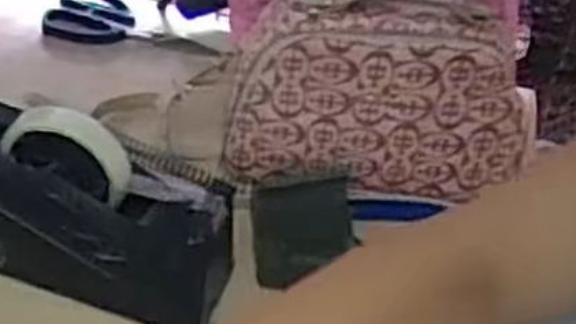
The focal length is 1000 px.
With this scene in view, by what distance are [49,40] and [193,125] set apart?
21.7cm

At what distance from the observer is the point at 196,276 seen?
67.6 cm

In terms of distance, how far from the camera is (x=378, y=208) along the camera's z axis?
82.2 cm

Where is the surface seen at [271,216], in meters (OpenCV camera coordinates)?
(-0.013, 0.042, 0.770)

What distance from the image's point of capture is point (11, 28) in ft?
3.42

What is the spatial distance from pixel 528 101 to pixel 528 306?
2.179 feet

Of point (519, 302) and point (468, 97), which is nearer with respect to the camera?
point (519, 302)

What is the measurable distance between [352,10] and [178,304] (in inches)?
9.97

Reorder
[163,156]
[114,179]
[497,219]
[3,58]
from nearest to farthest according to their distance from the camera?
[497,219]
[114,179]
[163,156]
[3,58]

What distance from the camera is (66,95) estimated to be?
0.93m

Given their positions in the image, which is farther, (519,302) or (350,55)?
(350,55)

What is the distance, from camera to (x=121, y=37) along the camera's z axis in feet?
3.24

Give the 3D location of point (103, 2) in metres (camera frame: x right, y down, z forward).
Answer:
(-0.192, -0.167, 1.031)

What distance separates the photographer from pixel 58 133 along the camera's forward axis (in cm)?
65.6

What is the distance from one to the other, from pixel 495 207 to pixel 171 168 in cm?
46.9

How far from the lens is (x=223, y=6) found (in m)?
1.01

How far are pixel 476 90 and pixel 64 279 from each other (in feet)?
1.09

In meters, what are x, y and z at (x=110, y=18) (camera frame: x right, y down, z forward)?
(-0.180, -0.145, 1.002)

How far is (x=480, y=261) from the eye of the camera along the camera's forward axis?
41.7 cm

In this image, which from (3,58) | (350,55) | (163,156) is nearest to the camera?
(350,55)

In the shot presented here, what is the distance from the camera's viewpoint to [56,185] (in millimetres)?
656

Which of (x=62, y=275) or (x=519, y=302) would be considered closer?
(x=519, y=302)

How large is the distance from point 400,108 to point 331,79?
6.0 centimetres
